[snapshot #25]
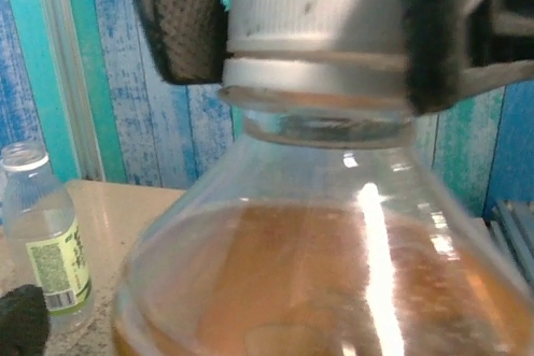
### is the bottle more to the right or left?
Left.

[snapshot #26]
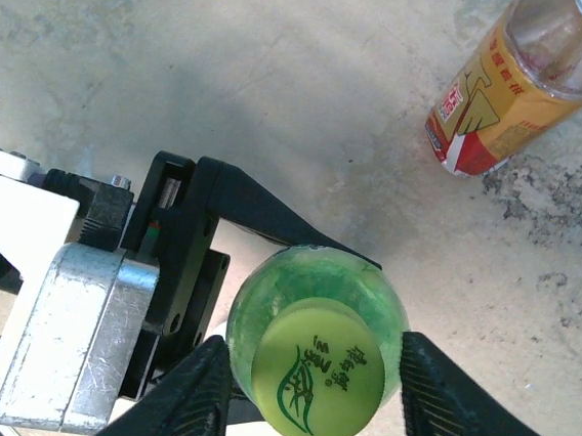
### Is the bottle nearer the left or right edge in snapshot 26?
Right.

